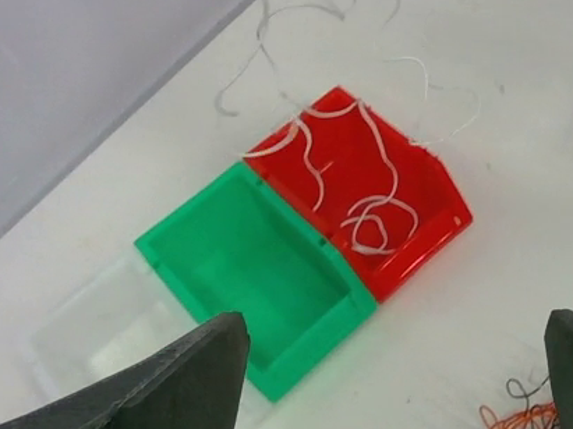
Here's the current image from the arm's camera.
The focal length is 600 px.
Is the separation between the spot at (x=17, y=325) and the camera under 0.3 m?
No
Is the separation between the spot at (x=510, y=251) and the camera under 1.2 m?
Yes
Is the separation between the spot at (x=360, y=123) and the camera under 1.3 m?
Yes
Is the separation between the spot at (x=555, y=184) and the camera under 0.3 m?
No
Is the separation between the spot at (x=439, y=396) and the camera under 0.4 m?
No
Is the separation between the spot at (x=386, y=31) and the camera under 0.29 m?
No
